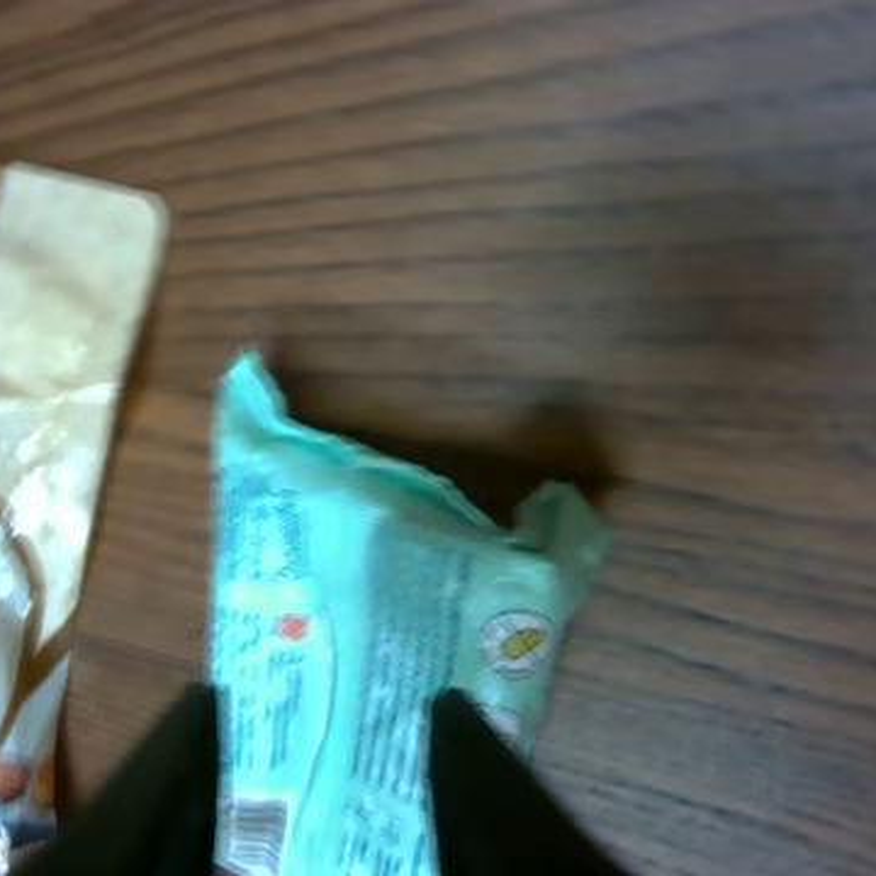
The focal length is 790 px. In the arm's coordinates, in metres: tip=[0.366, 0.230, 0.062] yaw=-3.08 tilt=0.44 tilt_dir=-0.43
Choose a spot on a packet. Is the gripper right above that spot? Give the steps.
Packet: pixel (392, 599)
Going straight down, the gripper lands at: (427, 593)
Offset right in the image: about -0.006 m
Offset up in the image: about -0.004 m
Image right, in the arm's axes = (cos(yaw), sin(yaw)) = (cos(-3.08), sin(-3.08)) = (-0.998, -0.062)
Image up, in the arm's axes = (-sin(yaw), cos(yaw)) = (0.062, -0.998)
Move = offset right * image right + offset up * image up = -0.006 * (-0.998, -0.062) + (-0.004) * (0.062, -0.998) = (0.006, 0.004) m
New position = tip + move = (0.366, 0.230) + (0.006, 0.004) = (0.372, 0.234) m
Distance to move = sqrt(0.006^2 + 0.004^2) = 0.007 m
Lined up (within 0.02 m)? 0.007 < 0.02, so yes
